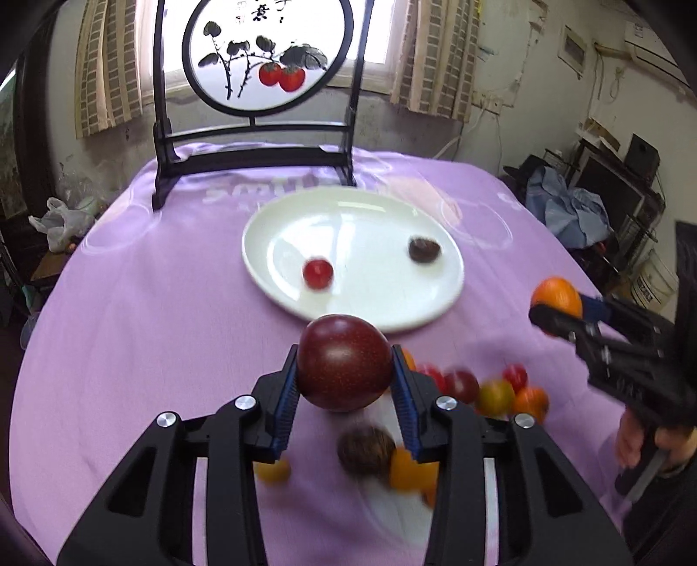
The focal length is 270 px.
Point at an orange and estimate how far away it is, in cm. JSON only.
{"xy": [557, 296], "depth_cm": 14.0}
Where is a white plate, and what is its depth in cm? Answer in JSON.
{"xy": [270, 235], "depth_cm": 31.5}
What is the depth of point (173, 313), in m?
0.231
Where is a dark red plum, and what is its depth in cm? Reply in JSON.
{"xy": [343, 362], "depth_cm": 9.3}
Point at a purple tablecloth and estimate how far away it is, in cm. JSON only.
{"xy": [130, 348], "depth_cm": 19.3}
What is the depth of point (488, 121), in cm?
96.7
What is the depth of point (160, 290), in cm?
24.6
